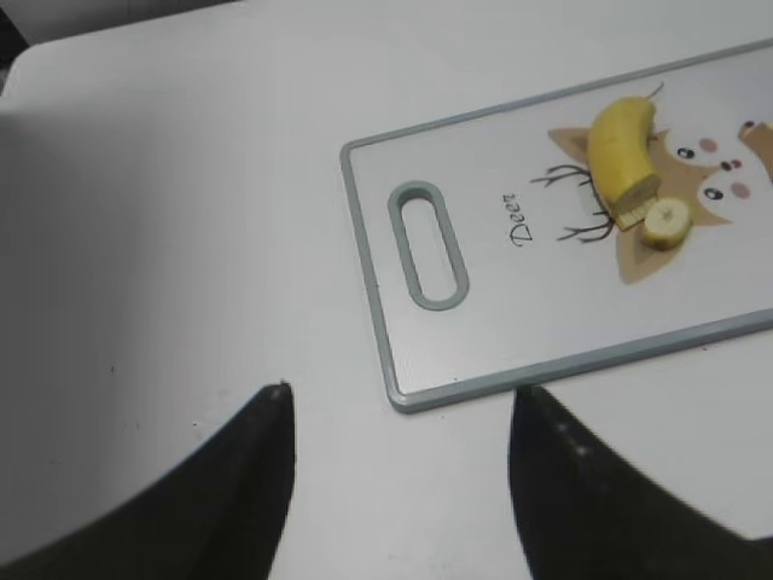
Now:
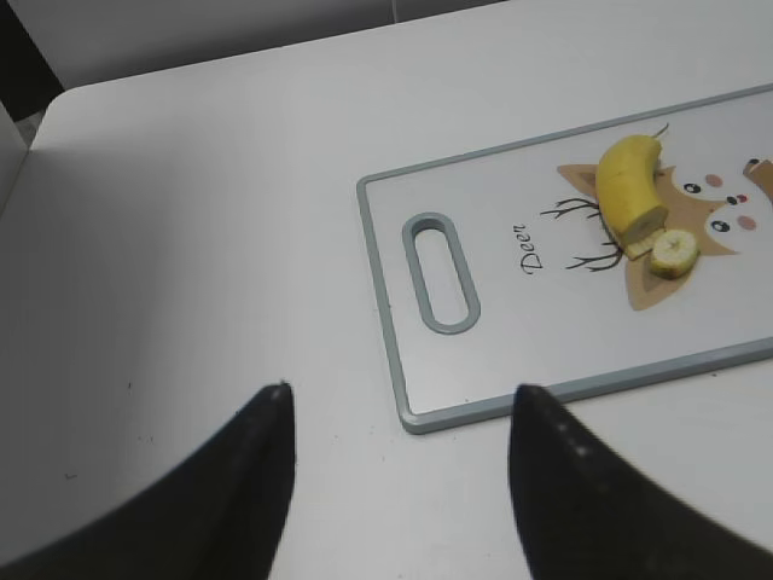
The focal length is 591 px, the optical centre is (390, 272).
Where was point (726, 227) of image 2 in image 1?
[719, 195]
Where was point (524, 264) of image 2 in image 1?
[514, 235]
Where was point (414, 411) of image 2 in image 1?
[403, 391]
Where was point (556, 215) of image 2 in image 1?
[546, 183]
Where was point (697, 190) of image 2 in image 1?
[690, 155]
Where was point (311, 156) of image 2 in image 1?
[291, 120]
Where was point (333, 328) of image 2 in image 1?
[319, 304]
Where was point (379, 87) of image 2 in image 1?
[362, 43]
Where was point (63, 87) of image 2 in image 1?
[26, 42]
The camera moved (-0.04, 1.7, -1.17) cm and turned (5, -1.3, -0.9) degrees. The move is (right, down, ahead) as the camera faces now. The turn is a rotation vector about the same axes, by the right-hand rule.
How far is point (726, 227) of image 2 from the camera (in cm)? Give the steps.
In image 1: (719, 195)
Lens distortion: small
Corrected for the turn = (719, 195) rotated by (-5, 1.3, 0.9) degrees = (735, 252)
Shift in y = 252 - 227 = 25 px
Pixels from centre = 252 - 272 = -20 px
Depth = (focal length * move down - pixels from centre * move ahead) / shift = (591 * 1.7 - (-20) * (-1.17)) / 25 = (1004.7 - 23.4) / 25 = 981.3 / 25 = 39.3 cm
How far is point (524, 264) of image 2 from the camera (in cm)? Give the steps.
In image 1: (514, 235)
Lens distortion: small
Corrected for the turn = (514, 235) rotated by (-5, 1.3, 0.9) degrees = (528, 289)
Shift in y = 289 - 264 = 25 px
Pixels from centre = 289 - 272 = 17 px
Depth = (focal length * move down - pixels from centre * move ahead) / shift = (591 * 1.7 - 17 * (-1.17)) / 25 = (1004.7 - (-19.89)) / 25 = 1024.59 / 25 = 41.0 cm
